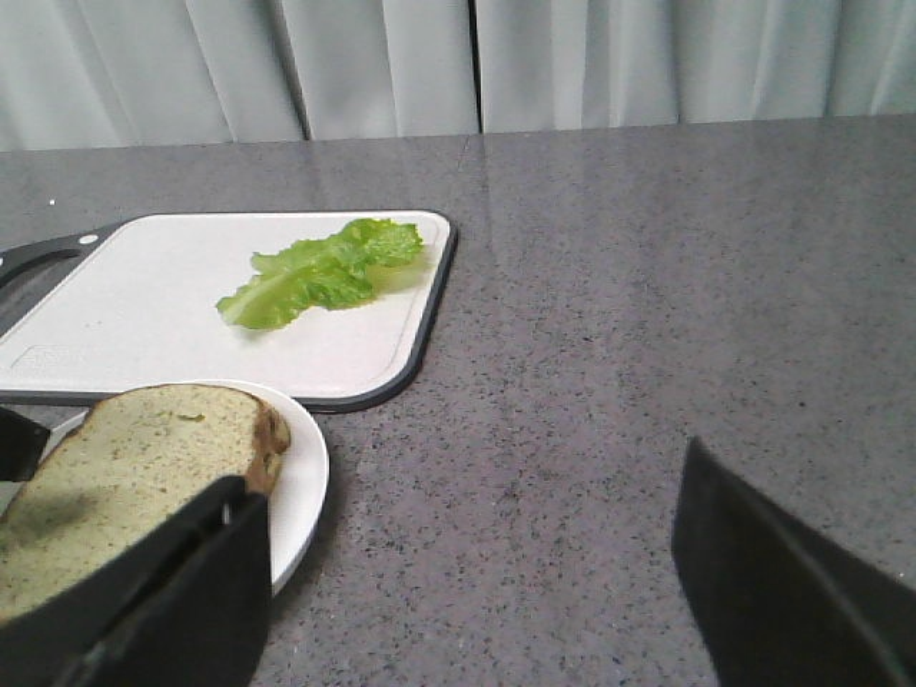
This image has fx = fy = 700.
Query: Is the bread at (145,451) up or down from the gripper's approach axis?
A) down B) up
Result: A
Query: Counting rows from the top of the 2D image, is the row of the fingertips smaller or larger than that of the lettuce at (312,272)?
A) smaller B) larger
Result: B
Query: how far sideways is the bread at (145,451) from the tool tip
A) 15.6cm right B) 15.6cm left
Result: B
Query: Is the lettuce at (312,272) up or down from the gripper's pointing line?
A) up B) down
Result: B
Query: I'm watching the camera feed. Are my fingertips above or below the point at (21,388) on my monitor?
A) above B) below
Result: B
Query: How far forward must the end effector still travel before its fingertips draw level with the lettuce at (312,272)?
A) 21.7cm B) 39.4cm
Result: B
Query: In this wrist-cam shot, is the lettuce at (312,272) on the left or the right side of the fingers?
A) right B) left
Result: B
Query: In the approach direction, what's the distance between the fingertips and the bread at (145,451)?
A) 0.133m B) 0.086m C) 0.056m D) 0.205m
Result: D
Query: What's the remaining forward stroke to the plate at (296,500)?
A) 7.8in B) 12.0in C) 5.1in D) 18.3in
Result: A
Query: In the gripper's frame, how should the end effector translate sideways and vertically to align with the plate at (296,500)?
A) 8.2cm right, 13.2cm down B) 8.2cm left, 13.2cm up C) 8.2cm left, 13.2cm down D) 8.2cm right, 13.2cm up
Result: C
